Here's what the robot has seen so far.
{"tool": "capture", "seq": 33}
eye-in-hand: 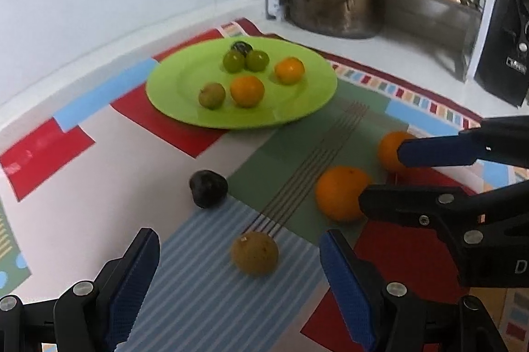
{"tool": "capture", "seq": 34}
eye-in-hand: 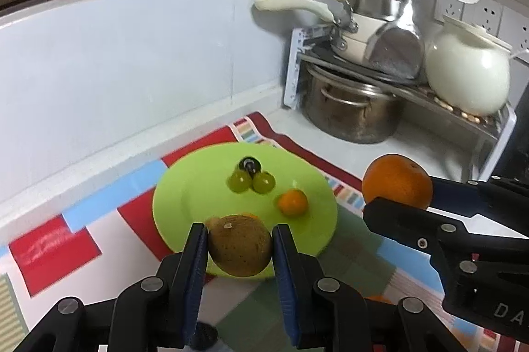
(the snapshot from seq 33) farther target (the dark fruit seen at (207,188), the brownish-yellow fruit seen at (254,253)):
dark fruit
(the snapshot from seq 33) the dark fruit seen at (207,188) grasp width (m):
0.027
